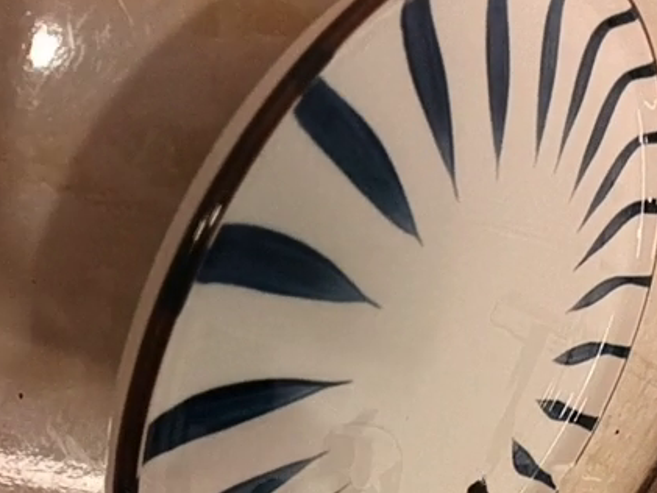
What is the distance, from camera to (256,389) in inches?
4.48

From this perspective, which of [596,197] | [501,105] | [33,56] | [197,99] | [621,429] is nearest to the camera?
[33,56]

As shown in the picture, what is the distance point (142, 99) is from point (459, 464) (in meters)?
0.15

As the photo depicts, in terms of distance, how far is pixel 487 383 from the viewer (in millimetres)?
174

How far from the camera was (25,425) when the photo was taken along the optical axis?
0.343 feet

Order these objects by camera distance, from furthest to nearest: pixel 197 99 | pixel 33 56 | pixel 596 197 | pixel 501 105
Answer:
1. pixel 596 197
2. pixel 501 105
3. pixel 197 99
4. pixel 33 56

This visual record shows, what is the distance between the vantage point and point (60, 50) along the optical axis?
0.09 metres

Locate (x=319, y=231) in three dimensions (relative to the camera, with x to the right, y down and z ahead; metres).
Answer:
(-0.002, -0.003, 0.115)

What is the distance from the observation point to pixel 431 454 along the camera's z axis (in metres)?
0.17

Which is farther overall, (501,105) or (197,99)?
(501,105)

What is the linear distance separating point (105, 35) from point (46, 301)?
54 millimetres

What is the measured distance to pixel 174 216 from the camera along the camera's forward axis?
0.11 m

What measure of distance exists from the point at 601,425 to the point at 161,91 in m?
0.33

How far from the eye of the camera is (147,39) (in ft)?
0.32

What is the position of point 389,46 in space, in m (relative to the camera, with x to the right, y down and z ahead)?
(0.013, -0.042, 0.111)

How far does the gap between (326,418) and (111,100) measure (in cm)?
8.9

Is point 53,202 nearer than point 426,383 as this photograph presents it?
Yes

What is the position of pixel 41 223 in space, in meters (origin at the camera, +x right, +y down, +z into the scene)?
(-0.055, -0.005, 0.096)

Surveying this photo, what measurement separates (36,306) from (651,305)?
0.32m

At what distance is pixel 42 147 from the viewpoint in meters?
0.09

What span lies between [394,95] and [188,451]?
0.281 ft

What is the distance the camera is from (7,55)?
0.08m

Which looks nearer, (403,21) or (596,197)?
(403,21)
